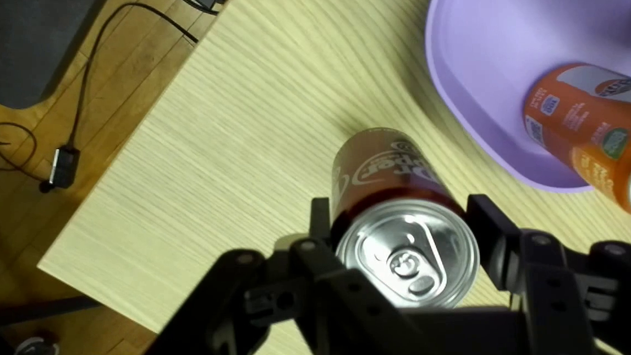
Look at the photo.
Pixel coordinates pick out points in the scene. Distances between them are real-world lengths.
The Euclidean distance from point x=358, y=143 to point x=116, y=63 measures 943 millimetres.
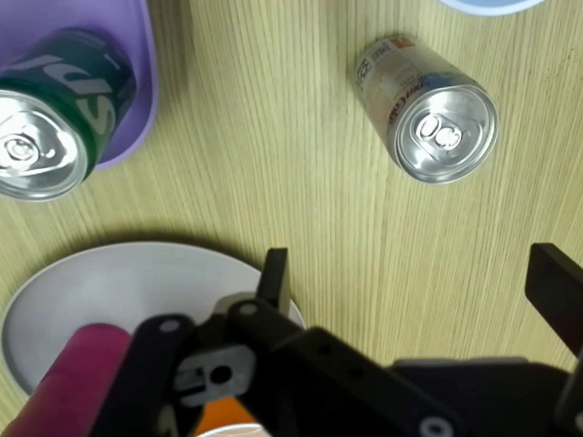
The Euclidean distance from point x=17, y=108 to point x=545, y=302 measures 218 millimetres.
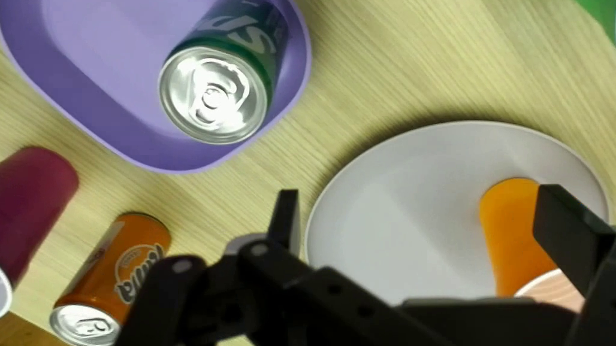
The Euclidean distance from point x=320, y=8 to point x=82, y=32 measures 171 millimetres.
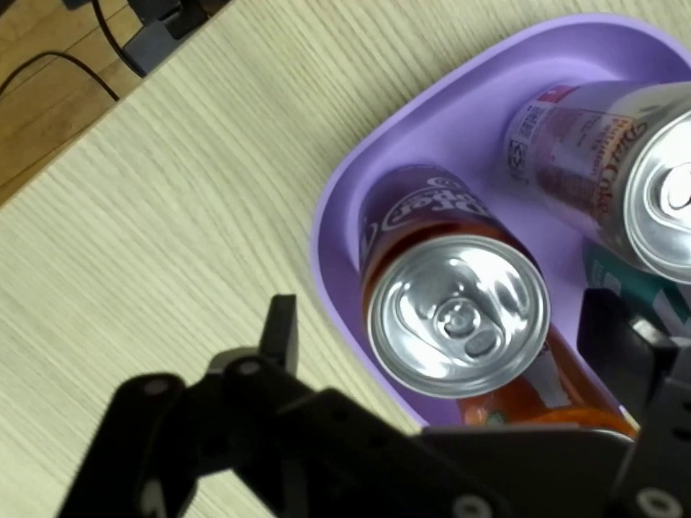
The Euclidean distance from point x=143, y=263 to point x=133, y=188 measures 38 millimetres.
